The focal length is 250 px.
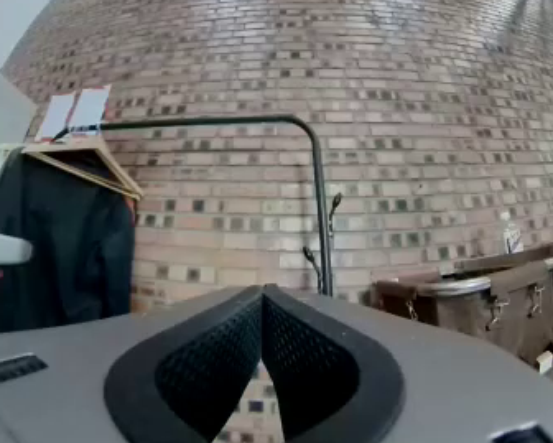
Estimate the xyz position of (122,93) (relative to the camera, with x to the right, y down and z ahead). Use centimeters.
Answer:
(-77.8, -60.8, 100.0)

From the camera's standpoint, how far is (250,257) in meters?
0.85

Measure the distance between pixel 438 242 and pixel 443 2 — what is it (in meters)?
1.63

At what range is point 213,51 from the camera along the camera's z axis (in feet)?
3.38

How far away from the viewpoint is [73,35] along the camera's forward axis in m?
1.13

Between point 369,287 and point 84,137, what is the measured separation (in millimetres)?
1144

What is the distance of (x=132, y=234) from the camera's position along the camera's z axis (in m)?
0.83

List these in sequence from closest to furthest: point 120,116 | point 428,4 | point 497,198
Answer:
point 497,198 → point 120,116 → point 428,4

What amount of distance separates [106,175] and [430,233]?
1.18 metres

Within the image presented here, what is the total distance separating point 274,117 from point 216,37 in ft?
2.59

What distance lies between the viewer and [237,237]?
86.8 centimetres

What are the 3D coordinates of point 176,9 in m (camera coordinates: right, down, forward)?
(-0.633, -1.296, 1.118)

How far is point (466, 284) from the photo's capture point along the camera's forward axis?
41.4 centimetres

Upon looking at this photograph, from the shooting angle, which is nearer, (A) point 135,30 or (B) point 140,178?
(B) point 140,178

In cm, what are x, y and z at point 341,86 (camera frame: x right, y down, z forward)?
(29.6, -58.3, 96.8)

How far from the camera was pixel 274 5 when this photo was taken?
1.09 metres

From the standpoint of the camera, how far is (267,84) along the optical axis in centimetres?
97.9

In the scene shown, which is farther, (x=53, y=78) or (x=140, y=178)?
(x=53, y=78)

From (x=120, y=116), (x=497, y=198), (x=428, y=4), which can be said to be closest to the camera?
(x=497, y=198)

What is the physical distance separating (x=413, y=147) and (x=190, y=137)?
0.92 meters

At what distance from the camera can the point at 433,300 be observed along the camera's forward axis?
462 millimetres

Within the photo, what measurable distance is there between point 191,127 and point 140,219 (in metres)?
0.43
